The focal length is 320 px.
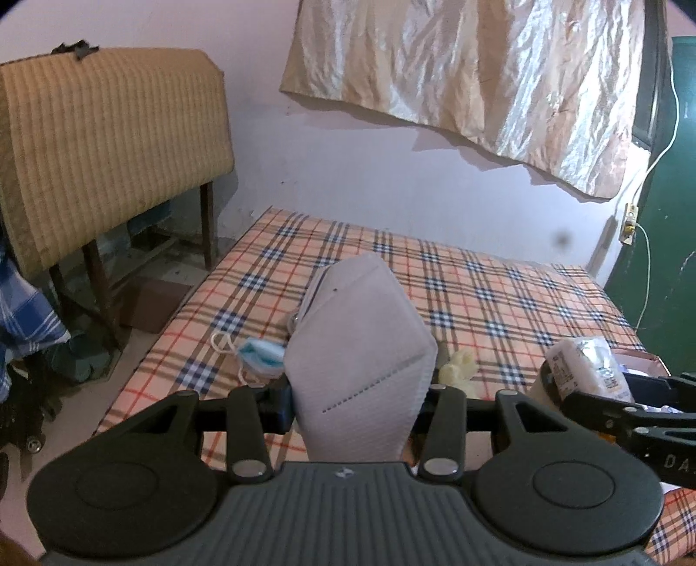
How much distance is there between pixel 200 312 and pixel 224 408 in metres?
0.357

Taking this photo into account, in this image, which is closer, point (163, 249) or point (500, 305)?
point (500, 305)

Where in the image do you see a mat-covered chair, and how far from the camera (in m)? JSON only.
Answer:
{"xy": [109, 144], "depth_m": 0.516}

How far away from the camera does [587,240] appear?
3.460 feet

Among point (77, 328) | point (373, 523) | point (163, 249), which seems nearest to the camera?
point (373, 523)

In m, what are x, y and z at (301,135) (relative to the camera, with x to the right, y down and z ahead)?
(-0.165, -0.569, 1.035)

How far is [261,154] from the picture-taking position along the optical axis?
3.579 feet

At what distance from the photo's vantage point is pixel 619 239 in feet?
3.057

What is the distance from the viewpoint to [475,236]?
114.6 centimetres

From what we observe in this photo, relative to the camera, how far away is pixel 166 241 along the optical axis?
3.861 ft

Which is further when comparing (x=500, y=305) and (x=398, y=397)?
(x=500, y=305)

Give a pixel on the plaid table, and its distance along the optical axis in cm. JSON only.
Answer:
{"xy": [479, 296], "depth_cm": 56.0}

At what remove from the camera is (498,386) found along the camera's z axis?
39.1 centimetres

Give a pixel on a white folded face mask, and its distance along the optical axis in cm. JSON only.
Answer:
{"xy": [359, 362], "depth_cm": 11.3}

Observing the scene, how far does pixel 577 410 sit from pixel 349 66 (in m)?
1.053

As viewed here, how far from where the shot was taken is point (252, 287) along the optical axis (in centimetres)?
48.5

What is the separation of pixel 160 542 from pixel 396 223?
3.921 feet

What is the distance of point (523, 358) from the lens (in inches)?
17.32

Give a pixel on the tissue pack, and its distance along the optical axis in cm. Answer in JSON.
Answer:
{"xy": [587, 370], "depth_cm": 15.0}

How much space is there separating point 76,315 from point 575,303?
1.503 m

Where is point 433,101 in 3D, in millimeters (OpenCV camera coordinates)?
(277, -640, 901)
